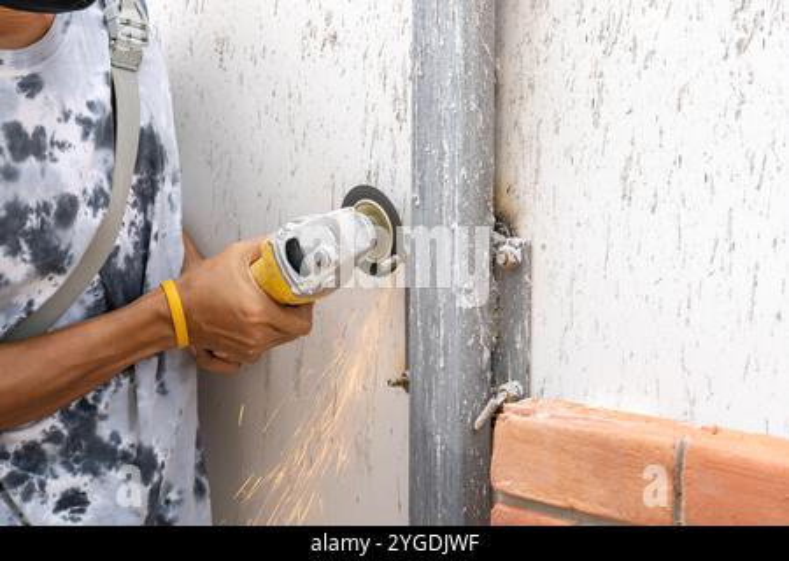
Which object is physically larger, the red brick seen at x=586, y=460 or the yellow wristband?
red brick
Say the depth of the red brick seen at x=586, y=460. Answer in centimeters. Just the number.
120
